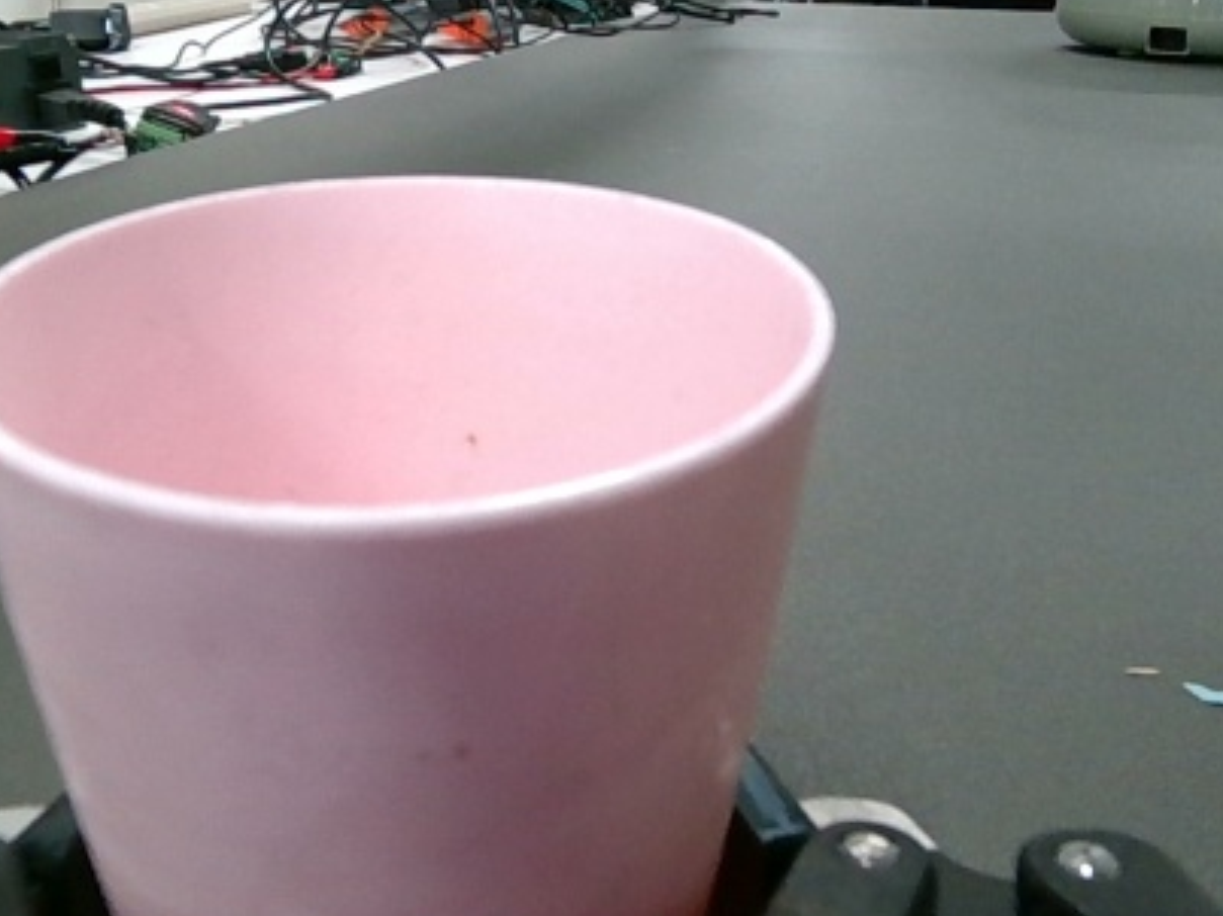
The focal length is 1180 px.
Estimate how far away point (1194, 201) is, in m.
0.508
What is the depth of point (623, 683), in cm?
8.5
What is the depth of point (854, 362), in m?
0.321
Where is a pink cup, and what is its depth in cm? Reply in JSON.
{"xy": [496, 665], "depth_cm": 7.9}
